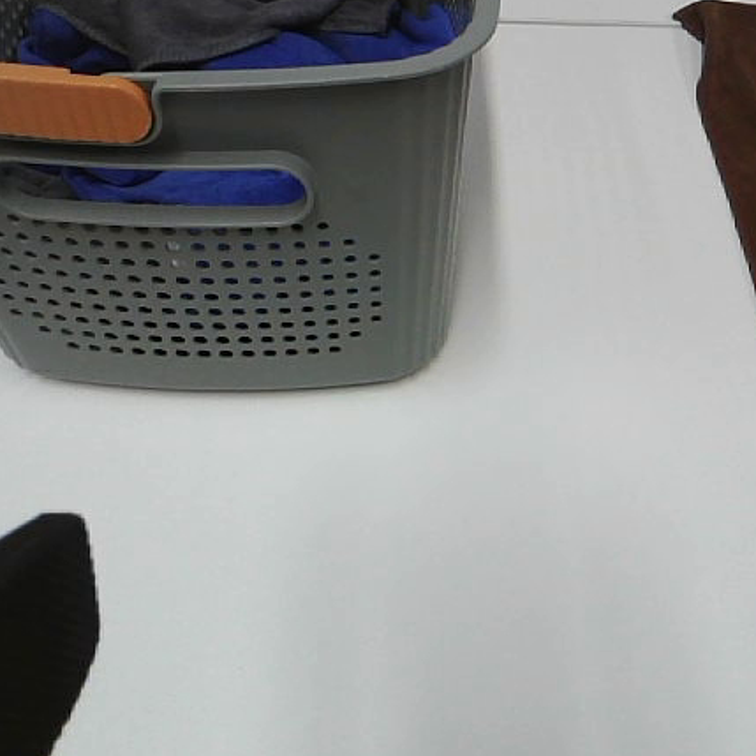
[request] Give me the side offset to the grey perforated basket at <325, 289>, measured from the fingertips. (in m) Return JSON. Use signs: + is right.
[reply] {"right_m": -0.047}
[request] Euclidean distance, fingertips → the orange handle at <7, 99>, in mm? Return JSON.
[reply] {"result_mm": 256}
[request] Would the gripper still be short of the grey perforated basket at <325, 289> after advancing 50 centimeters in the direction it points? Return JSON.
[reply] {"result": false}
